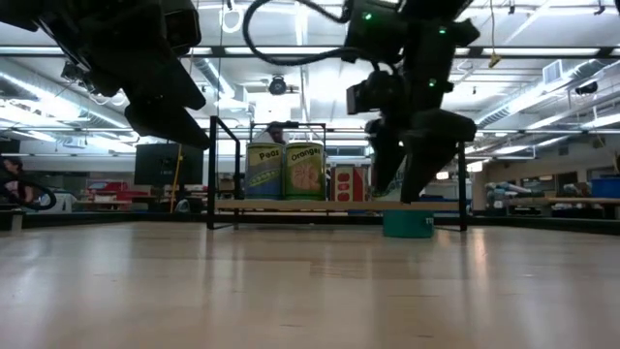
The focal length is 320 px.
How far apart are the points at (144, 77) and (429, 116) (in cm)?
23.4
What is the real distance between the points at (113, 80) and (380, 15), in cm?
27.7
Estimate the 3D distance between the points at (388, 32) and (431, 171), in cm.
15.9
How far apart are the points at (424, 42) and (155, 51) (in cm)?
27.5
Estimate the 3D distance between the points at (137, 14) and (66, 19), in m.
0.04
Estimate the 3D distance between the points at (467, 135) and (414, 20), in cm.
15.6
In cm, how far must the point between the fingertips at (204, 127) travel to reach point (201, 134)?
3.8
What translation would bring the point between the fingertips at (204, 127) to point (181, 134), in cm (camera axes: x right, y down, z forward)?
-3.3, 0.2, 3.2
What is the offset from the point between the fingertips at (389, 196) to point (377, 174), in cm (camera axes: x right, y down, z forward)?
-0.7, -2.6, 3.7
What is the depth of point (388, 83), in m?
0.33
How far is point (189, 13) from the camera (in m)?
0.29
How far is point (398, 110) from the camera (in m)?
0.35
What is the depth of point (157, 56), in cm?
23.1
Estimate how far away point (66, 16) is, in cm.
19.0
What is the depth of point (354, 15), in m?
0.35
